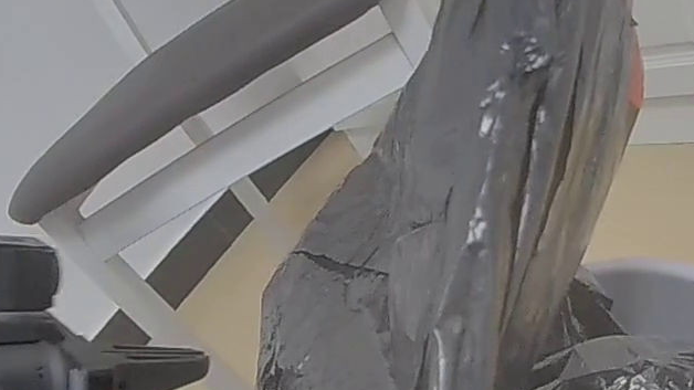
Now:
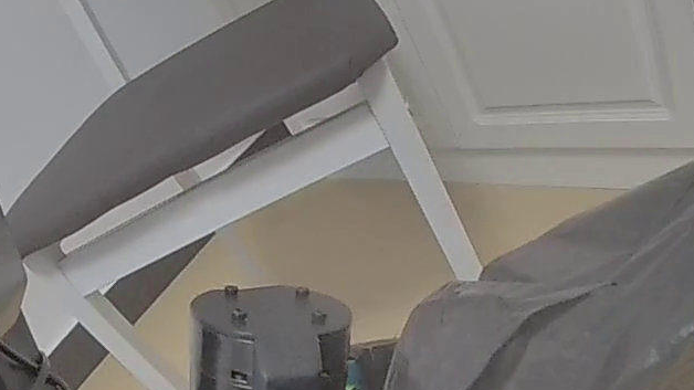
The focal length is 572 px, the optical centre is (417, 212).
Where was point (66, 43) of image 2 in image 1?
[86, 20]
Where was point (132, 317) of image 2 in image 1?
[173, 301]
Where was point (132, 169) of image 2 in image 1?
[143, 115]
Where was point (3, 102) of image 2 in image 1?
[29, 92]
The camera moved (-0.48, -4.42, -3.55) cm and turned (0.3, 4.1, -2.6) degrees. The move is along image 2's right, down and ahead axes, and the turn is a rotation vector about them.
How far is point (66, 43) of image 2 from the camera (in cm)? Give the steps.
Same point in image 1: (86, 20)
Lens distortion: too large to triangulate
Depth by eye ~ 91.0 cm
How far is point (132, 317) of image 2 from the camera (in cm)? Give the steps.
Same point in image 1: (173, 301)
Lens distortion: too large to triangulate
Depth by eye ~ 109.0 cm
